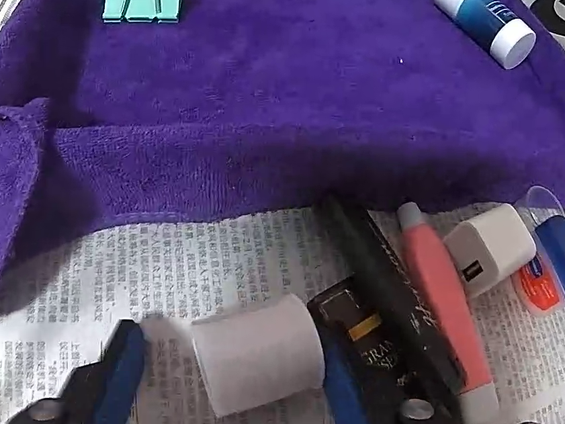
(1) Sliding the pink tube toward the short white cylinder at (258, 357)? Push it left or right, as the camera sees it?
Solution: left
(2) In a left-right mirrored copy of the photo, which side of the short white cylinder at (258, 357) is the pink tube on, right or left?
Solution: left
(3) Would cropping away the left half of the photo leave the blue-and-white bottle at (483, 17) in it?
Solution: yes
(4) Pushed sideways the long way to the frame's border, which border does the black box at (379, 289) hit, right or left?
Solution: left
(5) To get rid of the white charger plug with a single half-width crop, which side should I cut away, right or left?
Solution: right
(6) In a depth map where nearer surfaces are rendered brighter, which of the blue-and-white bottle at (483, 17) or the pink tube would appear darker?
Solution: the blue-and-white bottle
